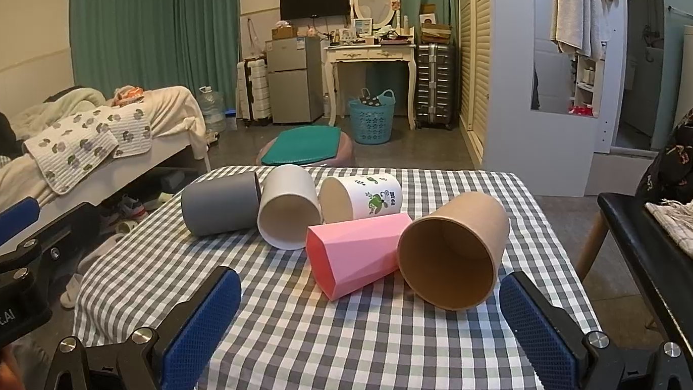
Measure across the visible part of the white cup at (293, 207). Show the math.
Real size ≈ 6.3 cm
Opposite edges: (259, 207), (318, 207)
Size in pixels = 318 - 259 = 59 px
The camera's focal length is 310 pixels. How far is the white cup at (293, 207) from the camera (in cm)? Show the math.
Distance from the camera = focal length × real size / size in pixels = 310 × 6.3 / 59 = 33.1 cm
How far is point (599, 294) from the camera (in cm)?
82.3
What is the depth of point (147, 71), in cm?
267.1
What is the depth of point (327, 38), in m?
2.772
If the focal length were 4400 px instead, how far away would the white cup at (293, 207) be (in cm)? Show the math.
Distance from the camera = focal length × real size / size in pixels = 4400 × 6.3 / 59 = 469.8 cm
